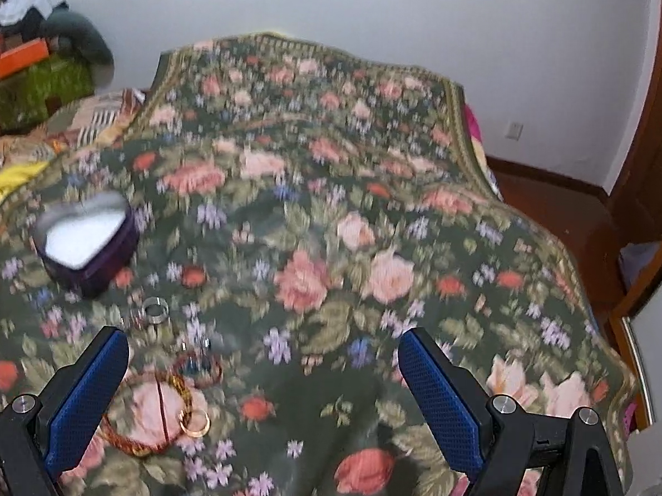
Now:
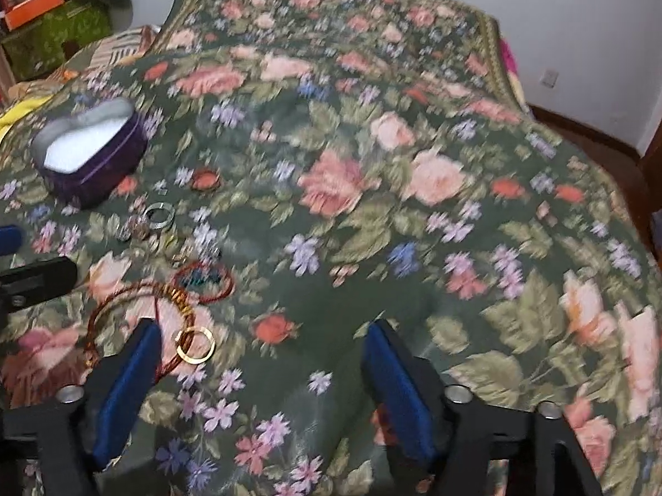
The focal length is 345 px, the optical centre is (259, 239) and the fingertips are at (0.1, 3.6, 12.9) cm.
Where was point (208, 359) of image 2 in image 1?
[205, 433]
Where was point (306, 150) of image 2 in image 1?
[281, 250]
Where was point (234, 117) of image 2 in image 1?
[217, 218]
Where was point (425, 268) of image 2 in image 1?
[376, 361]
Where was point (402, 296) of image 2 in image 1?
[358, 383]
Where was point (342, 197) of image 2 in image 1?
[311, 294]
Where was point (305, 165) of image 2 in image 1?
[280, 265]
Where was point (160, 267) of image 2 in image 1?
[160, 356]
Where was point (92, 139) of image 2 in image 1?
[90, 232]
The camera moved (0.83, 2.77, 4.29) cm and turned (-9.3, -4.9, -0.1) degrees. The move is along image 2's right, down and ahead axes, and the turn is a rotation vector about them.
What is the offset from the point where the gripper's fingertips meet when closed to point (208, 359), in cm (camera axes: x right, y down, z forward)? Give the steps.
In image 1: (205, 433)
Lens distortion: too large to triangulate
Estimated depth ≈ 15.8 cm
Right of the camera ≈ -2.5 cm
Down from the camera ≈ 5.8 cm
Offset = (right, down, depth) − fingertips = (-2.5, 5.8, 15.8) − (0.1, 3.6, 12.9) = (-2.6, 2.2, 2.9) cm
Between the fingers? no
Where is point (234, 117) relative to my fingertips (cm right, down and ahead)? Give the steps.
In image 1: (217, 218)
Lens distortion: too large to triangulate
Estimated depth ≈ 25.6 cm
Right of the camera ≈ -2.0 cm
Down from the camera ≈ -9.4 cm
Offset = (right, down, depth) − fingertips = (-2.0, -9.4, 25.6) − (0.1, 3.6, 12.9) = (-2.1, -13.0, 12.7) cm
Between the fingers? no
